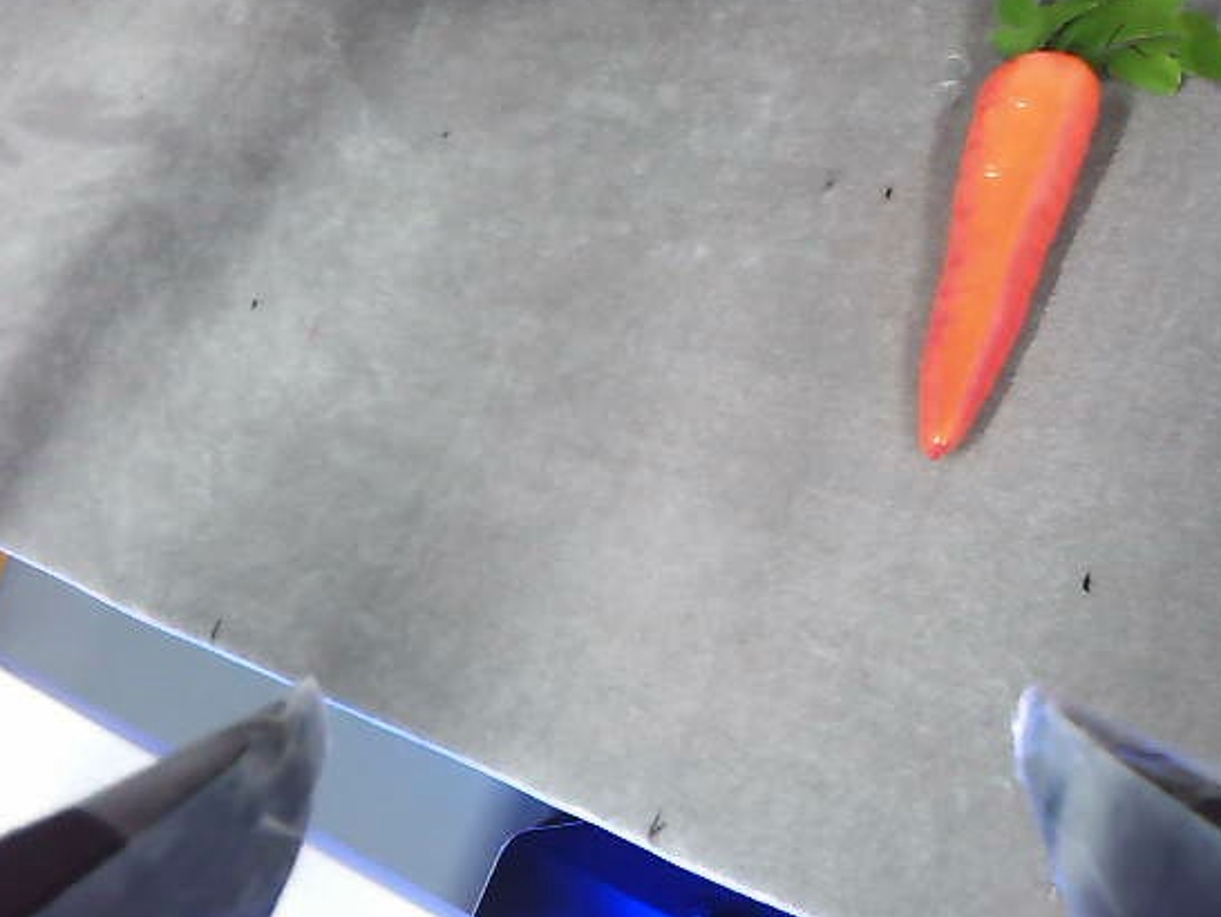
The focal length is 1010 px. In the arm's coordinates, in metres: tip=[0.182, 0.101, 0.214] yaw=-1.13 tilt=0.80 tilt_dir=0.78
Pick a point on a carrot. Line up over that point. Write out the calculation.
Carrot: at (1132, 34)
Spot straight below the gripper: (883, 834)
Gap right in the picture: about 0.106 m
Gap up in the picture: about 0.254 m
Picture right, in the arm's axes = (cos(yaw), sin(yaw)) = (cos(-1.13), sin(-1.13)) = (0.427, -0.904)
Picture up, in the arm's axes = (-sin(yaw), cos(yaw)) = (0.904, 0.427)
Move = gap right * picture right + gap up * picture up = 0.106 * (0.427, -0.904) + 0.254 * (0.904, 0.427) = (0.275, 0.013) m
Target = tip + move = (0.182, 0.101) + (0.275, 0.013) = (0.457, 0.114) m
Length of the move = sqrt(0.275^2 + 0.013^2) = 0.275 m
Lined up to begin with (within 0.02 m)? 0.275 >= 0.02, so no
